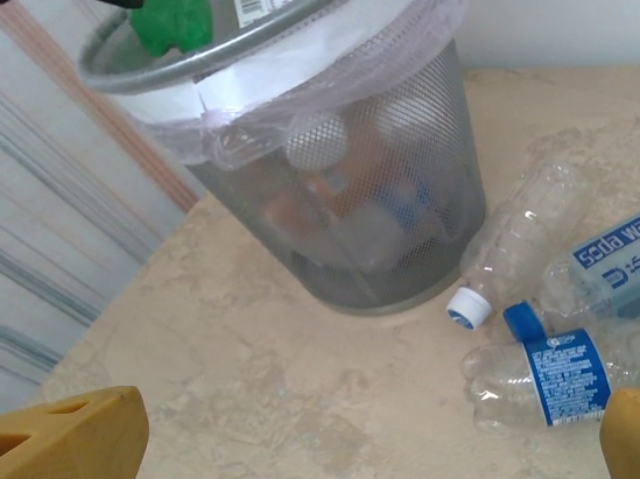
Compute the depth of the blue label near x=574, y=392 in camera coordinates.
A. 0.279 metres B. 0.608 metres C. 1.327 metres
A
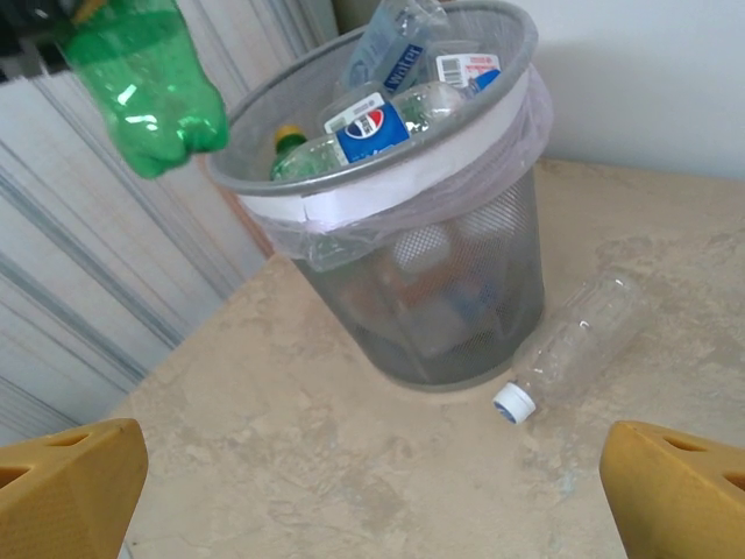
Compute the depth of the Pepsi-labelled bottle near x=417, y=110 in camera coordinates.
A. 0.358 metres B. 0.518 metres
A
